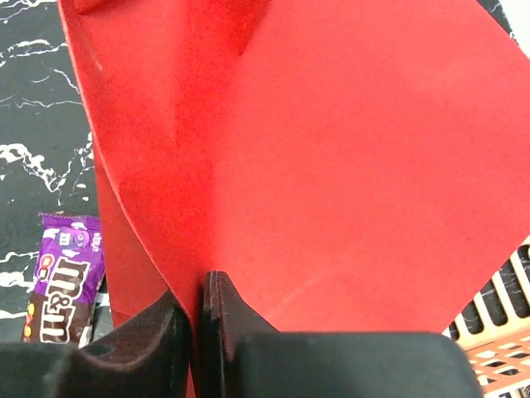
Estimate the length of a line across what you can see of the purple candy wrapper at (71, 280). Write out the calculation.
Actual size ~ 4.6 cm
Endpoints: (35, 275), (99, 285)
Size in pixels = sqrt((99 - 35)**2 + (285 - 275)**2) = 65 px
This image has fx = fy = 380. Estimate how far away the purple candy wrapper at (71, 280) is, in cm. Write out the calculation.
Distance from the camera = focal length * actual size / size in pixels = 380 * 4.6 / 65 = 26.9 cm
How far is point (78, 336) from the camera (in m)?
0.275
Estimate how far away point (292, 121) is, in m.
0.232
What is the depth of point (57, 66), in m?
0.335
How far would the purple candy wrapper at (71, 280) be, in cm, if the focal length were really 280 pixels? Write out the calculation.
Distance from the camera = focal length * actual size / size in pixels = 280 * 4.6 / 65 = 19.8 cm
